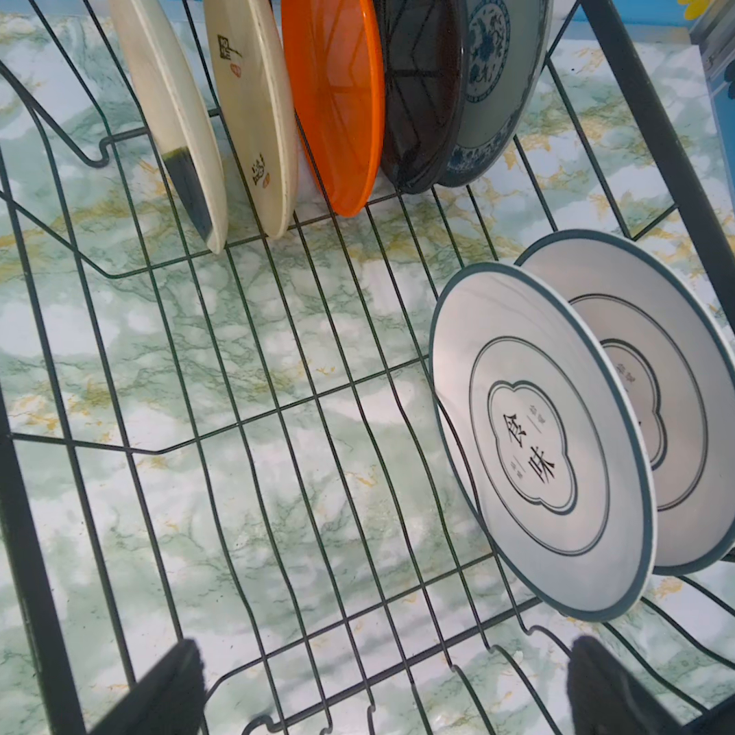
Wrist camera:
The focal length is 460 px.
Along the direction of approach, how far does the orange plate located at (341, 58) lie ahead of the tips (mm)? The orange plate located at (341, 58): 250 mm.
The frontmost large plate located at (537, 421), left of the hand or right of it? Right, no doubt.
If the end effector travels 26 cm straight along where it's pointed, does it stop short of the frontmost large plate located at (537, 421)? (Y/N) N
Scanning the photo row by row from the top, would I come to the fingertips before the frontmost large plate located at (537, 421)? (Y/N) N.
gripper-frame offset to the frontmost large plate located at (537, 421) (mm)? Go 81 mm to the right, 23 mm down and 142 mm forward.
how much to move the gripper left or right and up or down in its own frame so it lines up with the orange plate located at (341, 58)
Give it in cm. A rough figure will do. The in-plane displacement from the gripper axis to the orange plate located at (341, 58) amounts to 2 cm to the left and 13 cm up.
